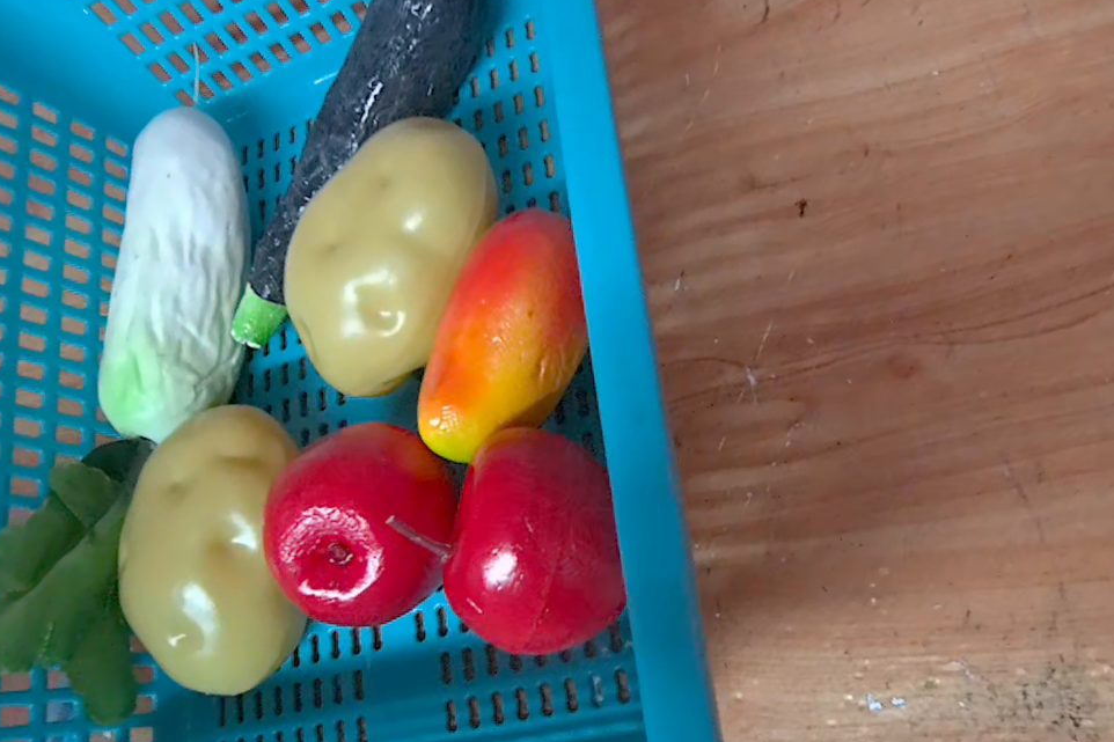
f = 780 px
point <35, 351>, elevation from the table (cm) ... 5.9
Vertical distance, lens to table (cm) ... 24.8
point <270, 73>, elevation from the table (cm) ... 1.7
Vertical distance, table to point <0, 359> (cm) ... 7.0
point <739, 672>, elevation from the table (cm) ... 0.0
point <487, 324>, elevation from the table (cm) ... 5.2
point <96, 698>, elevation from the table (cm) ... 4.0
